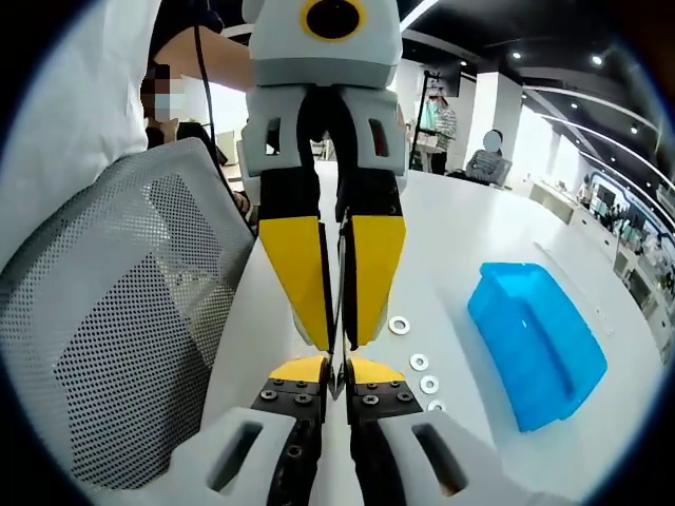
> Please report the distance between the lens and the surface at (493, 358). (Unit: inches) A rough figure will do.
The camera is 6 inches from the surface at (493, 358).
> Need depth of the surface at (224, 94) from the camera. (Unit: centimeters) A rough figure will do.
Roughly 291 centimeters from the viewpoint.
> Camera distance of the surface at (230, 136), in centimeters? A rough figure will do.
Depth: 304 centimeters.
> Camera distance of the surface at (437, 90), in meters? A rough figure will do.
It's 1.35 meters away.
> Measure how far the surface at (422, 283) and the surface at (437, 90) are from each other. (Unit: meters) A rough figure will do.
They're about 1.97 meters apart.
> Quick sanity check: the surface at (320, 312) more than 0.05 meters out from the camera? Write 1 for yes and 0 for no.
1
